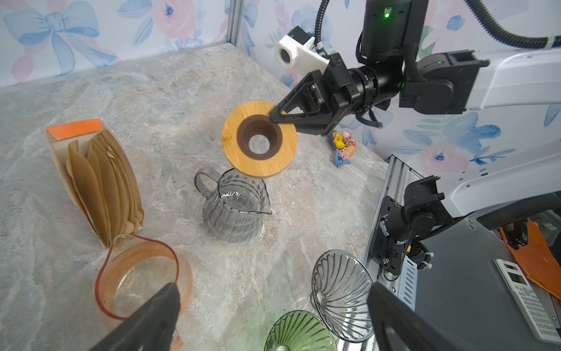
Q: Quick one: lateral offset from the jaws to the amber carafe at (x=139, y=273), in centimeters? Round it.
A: About 19 centimeters to the left, I think.
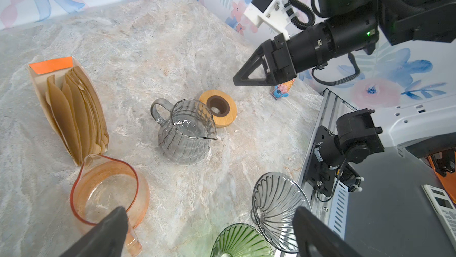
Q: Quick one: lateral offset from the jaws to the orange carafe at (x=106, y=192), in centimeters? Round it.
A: About 18 centimeters to the left, I think.
